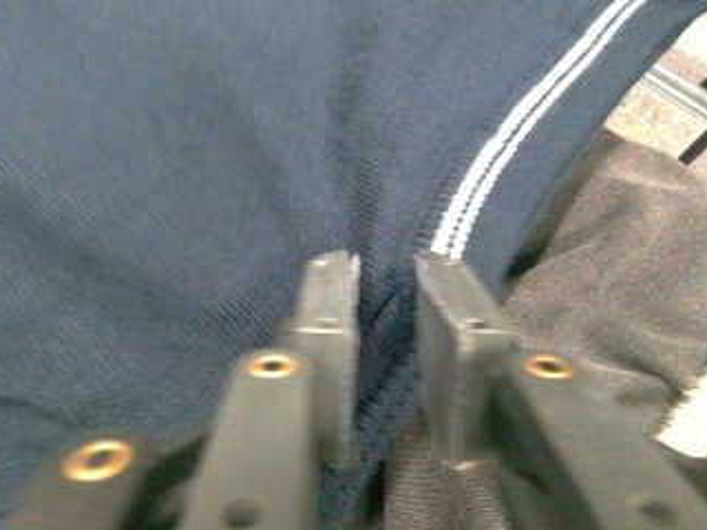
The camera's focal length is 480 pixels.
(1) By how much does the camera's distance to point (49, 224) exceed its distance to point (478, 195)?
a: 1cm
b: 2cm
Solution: b: 2cm
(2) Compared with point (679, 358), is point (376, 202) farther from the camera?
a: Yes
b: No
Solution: b: No
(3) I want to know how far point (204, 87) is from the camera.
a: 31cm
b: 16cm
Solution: b: 16cm
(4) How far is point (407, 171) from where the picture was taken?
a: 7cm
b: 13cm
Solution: b: 13cm
